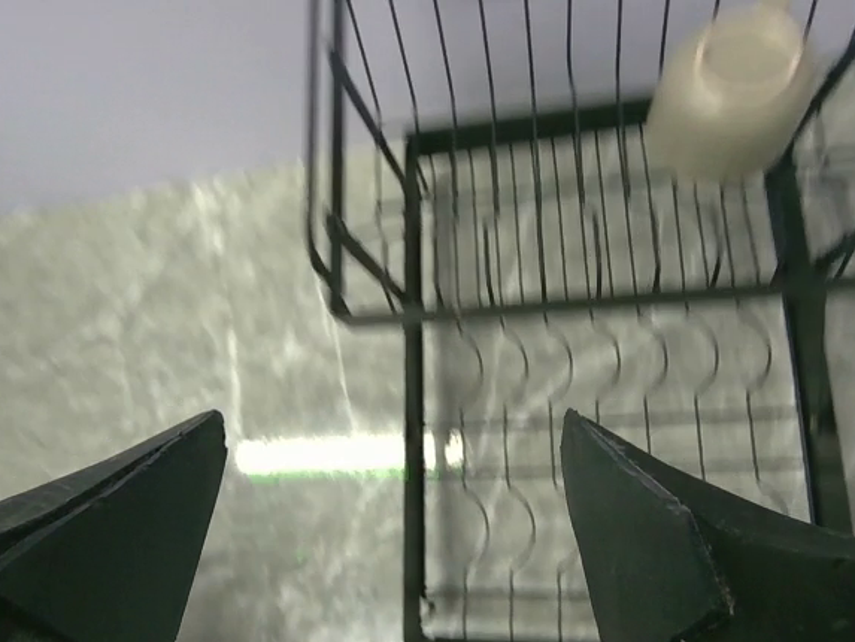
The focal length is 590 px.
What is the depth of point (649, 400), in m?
0.462
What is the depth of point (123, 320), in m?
0.611
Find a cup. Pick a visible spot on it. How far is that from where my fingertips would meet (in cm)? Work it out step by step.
Where the fingertips would meet: at (388, 428), depth ≈ 14.9 cm
Cup: at (737, 85), depth ≈ 24.4 cm
Ahead = object depth - fingertip depth = 24.4 - 14.9 = 9.5 cm
Right of the fingertips ≈ 14.4 cm
Down from the fingertips ≈ -13.2 cm
Straight-line distance = √(ahead² + right² + down²) = √(9.5² + 14.4² + (-13.2)²) = 21.7 cm
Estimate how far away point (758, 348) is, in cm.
44.2
